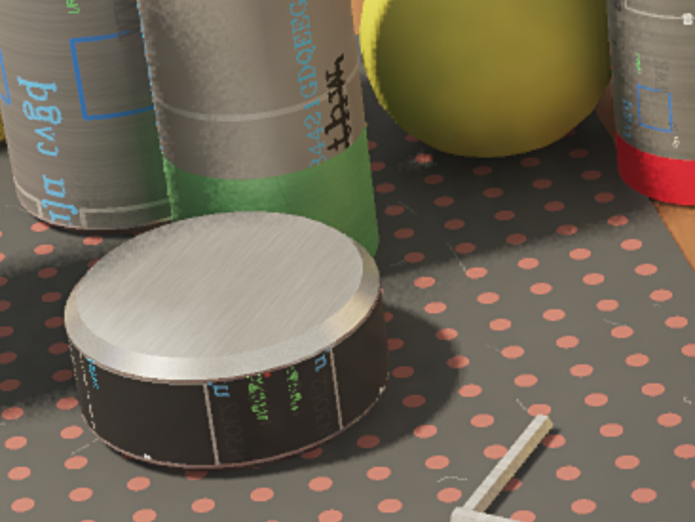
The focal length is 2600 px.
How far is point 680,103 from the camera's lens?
2.485 feet

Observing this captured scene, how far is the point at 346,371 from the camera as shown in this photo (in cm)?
67.5

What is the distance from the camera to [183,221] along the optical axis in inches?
28.54

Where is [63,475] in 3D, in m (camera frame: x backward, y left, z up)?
(-0.683, 0.075, -0.057)

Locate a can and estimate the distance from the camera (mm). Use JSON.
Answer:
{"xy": [228, 340], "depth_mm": 666}

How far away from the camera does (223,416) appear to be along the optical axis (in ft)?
2.18

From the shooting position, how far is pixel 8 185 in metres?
0.83

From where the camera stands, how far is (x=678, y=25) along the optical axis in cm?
74.5

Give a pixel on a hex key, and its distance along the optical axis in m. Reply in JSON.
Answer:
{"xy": [494, 486], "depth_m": 0.651}

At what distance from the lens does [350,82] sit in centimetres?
73.7

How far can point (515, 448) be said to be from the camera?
2.177 feet
